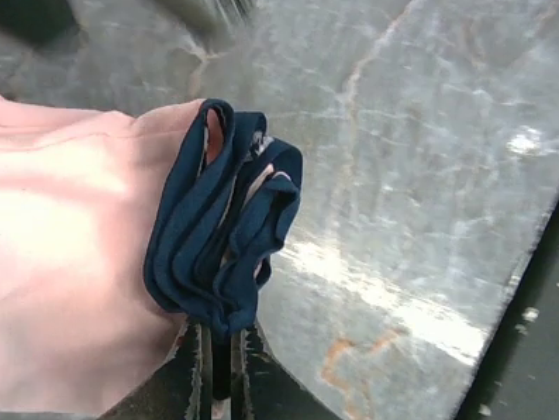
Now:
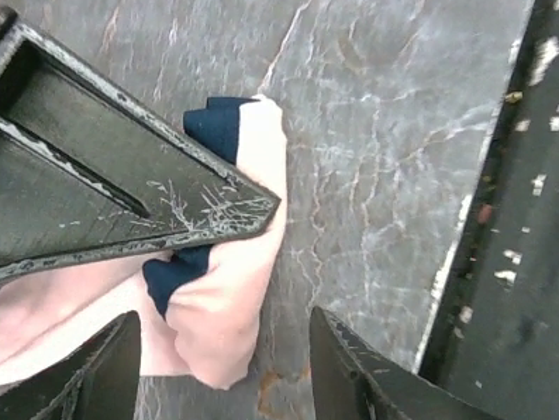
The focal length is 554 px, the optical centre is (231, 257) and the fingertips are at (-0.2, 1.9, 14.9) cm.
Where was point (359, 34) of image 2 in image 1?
[483, 30]
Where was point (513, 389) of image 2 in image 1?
[557, 384]
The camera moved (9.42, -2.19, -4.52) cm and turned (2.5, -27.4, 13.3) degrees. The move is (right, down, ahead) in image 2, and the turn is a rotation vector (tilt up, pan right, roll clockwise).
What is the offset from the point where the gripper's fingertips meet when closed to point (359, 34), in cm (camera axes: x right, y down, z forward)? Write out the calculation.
In image 1: (483, 30)
Lens distortion: small
Without the rotation = (483, 30) rotated by (-2.5, 27.4, -13.3) degrees = (819, -140)
Disparity in x = 819 - 359 = 460 px
Pixels from centre = 819 - 231 = 588 px
Depth = (focal length * move right - pixels from centre * move ahead) / disparity = (554 * 9.42 - 588 * (-4.52)) / 460 = (5218.68 - (-2657.76)) / 460 = 7876.44 / 460 = 17.1 cm
Right of the camera = (x - centre x) * depth / focal length = (359 - 231) * 17.1 / 554 = 4.0 cm
Down from the camera = (y - centre y) * depth / focal length = (34 - 257) * 17.1 / 554 = -6.9 cm
Offset = (right, down, depth) - fingertips = (4.0, -6.9, 17.1) - (-0.2, 1.9, 14.9) = (4.2, -8.8, 2.2) cm
Is that point where the fingertips would close? no
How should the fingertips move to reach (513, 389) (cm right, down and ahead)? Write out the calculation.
In image 1: (557, 384)
Lens distortion: small
Without the rotation = (557, 384) rotated by (-2.5, 27.4, -13.3) degrees = (1169, 325)
Disparity in x = 1169 - 513 = 656 px
Pixels from centre = 1169 - 231 = 938 px
Depth = (focal length * move right - pixels from centre * move ahead) / disparity = (554 * 9.42 - 938 * (-4.52)) / 656 = (5218.68 - (-4239.76)) / 656 = 9458.44 / 656 = 14.4 cm
Right of the camera = (x - centre x) * depth / focal length = (513 - 231) * 14.4 / 554 = 7.3 cm
Down from the camera = (y - centre y) * depth / focal length = (389 - 257) * 14.4 / 554 = 3.4 cm
Offset = (right, down, depth) - fingertips = (7.3, 3.4, 14.4) - (-0.2, 1.9, 14.9) = (7.5, 1.5, -0.5) cm
Is that point where the fingertips would close? no
